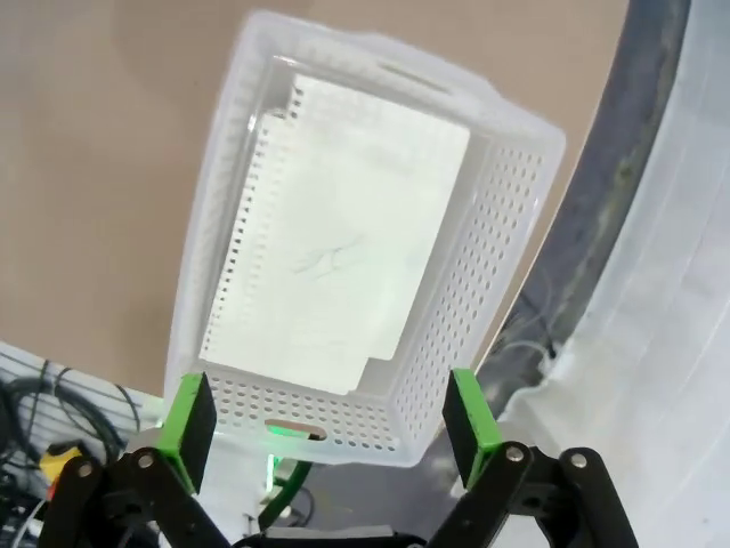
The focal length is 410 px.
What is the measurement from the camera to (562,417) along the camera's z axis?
1325 mm

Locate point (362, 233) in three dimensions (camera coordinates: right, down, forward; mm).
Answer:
(-3, -39, 323)

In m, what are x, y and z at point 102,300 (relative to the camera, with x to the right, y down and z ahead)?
(-0.224, 0.015, 0.303)

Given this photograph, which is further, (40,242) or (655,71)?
(655,71)

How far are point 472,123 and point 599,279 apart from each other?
1443mm

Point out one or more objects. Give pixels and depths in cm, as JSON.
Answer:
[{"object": "paper", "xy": [341, 240], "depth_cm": 32.2}, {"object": "white perforated basket", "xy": [502, 263], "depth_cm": 27.9}]

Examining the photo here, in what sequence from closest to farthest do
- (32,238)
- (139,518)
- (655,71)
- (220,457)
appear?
1. (139,518)
2. (32,238)
3. (220,457)
4. (655,71)

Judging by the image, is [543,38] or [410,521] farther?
[410,521]

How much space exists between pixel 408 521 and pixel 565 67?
2024 mm

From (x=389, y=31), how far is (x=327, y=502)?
5.924ft

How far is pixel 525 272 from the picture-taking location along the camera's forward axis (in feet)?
1.20

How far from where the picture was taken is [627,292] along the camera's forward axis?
51.25 inches

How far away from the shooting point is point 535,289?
1428 millimetres

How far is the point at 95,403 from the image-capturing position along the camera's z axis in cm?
49.1

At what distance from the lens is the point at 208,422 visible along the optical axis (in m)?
0.12

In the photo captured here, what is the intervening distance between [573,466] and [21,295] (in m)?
0.42

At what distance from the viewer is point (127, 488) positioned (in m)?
0.08

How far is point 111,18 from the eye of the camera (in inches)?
8.70
